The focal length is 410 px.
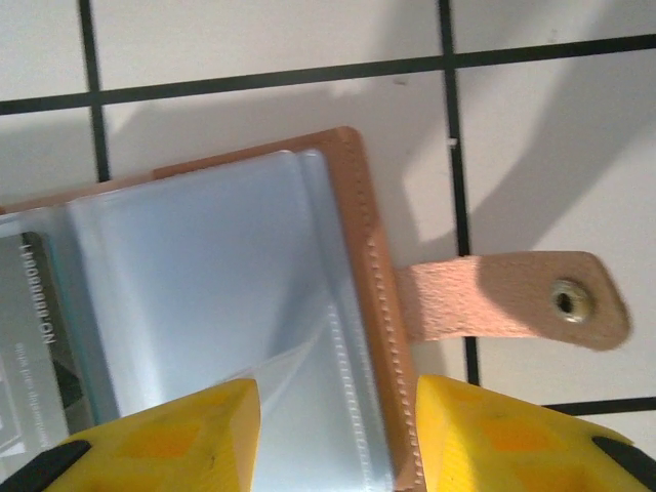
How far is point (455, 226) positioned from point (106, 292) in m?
0.098

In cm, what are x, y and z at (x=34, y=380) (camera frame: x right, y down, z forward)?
(-8.0, 3.6, 11.0)

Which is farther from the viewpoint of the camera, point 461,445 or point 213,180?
point 213,180

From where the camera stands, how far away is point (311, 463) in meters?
0.113

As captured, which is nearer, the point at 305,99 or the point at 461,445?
the point at 461,445

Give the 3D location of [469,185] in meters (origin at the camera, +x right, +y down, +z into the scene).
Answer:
(0.039, -0.018, 0.112)

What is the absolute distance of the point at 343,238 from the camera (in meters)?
0.110

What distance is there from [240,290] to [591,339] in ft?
0.317

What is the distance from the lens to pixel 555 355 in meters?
0.113

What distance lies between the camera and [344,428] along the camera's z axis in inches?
4.31

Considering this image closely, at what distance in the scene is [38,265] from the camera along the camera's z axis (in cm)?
10.7

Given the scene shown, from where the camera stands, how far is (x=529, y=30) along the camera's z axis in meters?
0.109

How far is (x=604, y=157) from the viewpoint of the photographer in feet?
0.363

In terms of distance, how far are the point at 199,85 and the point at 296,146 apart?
0.033 metres

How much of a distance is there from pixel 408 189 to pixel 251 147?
0.045 metres

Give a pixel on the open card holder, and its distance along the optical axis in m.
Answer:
[205,287], 0.108 m

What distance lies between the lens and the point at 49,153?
115 millimetres
